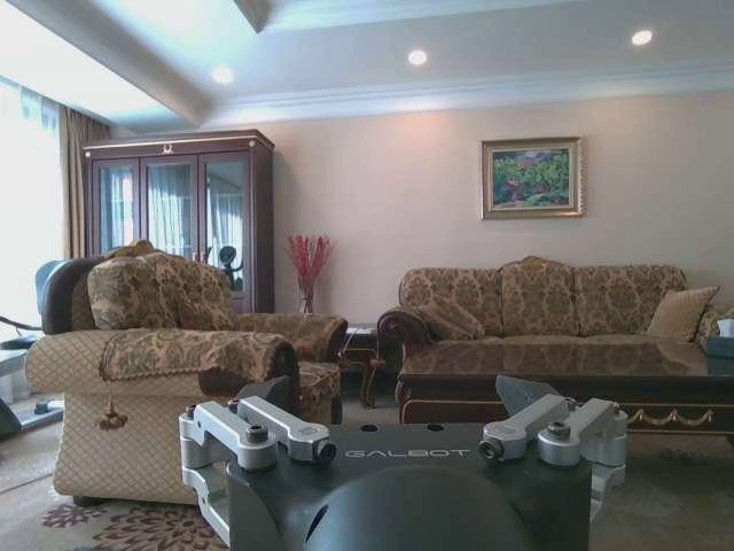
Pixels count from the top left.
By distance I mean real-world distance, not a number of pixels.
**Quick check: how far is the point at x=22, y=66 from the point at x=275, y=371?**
Around 308.0 cm, point to point.

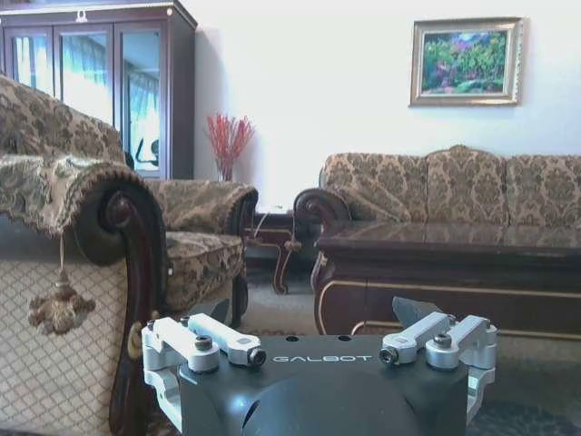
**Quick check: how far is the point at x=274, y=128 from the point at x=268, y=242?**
Around 122.3 cm, point to point.

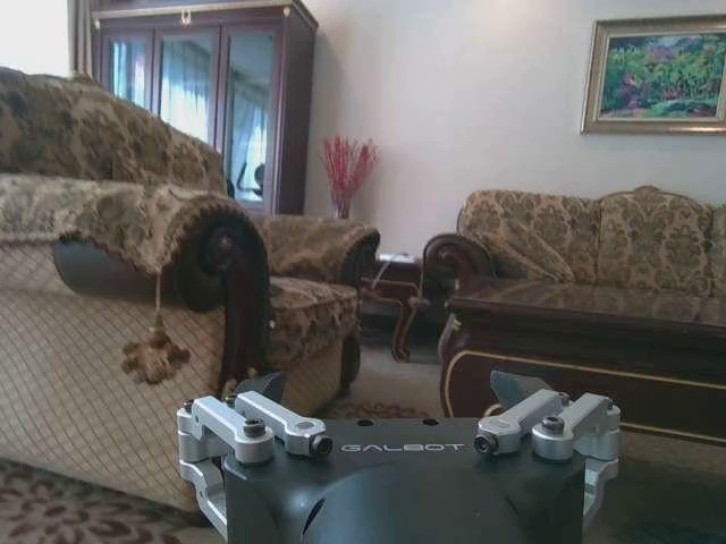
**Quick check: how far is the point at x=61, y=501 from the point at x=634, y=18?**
Around 338.1 cm, point to point.

